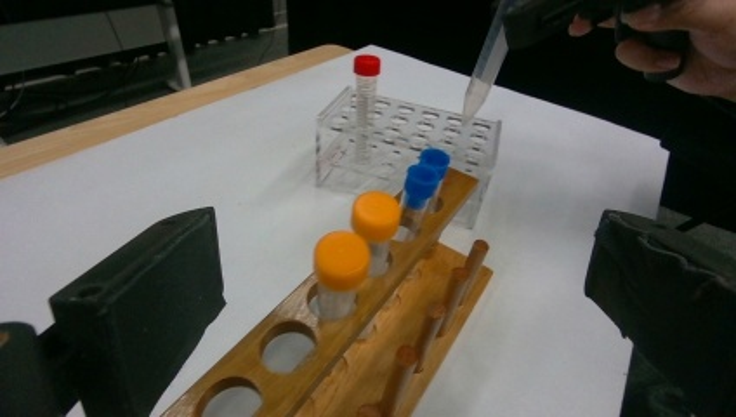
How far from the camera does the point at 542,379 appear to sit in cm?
24.0

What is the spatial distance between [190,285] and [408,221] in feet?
0.454

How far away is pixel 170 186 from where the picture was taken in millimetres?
353

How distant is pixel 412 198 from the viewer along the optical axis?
19.1 centimetres

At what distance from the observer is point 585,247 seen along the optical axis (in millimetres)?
335

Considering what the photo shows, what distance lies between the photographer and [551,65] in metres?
0.901

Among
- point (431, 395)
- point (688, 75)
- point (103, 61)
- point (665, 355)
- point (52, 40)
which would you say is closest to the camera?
point (665, 355)

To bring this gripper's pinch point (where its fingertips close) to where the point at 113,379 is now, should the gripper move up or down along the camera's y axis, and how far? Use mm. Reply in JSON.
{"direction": "down", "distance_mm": 18}

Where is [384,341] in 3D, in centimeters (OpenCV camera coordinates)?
(1.0, 8.2, 23.4)

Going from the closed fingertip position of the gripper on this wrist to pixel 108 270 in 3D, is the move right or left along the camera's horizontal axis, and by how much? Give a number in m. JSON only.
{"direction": "left", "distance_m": 0.052}

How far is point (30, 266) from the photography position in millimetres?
272

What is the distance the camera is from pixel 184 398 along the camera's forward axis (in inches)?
5.21

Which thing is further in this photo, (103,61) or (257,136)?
(103,61)

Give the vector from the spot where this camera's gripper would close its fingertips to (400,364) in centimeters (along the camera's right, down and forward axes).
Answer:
(0.4, 6.0, 5.0)

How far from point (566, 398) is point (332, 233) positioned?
19.5 centimetres

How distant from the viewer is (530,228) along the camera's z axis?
349 millimetres

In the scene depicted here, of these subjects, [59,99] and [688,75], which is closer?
[688,75]

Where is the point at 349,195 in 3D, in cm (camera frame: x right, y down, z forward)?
(-1.8, -1.3, 36.5)

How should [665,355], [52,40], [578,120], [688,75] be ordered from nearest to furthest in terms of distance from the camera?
[665,355] → [688,75] → [578,120] → [52,40]

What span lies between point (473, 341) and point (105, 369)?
23.8 cm

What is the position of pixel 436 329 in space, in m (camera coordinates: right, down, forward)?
(0.034, 0.060, 0.188)

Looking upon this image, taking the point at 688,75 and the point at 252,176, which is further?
the point at 252,176

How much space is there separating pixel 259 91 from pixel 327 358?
456 mm

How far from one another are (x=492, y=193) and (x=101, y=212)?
36.0cm

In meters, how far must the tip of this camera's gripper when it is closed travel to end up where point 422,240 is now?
0.095

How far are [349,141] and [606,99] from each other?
790 mm

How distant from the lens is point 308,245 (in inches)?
12.22
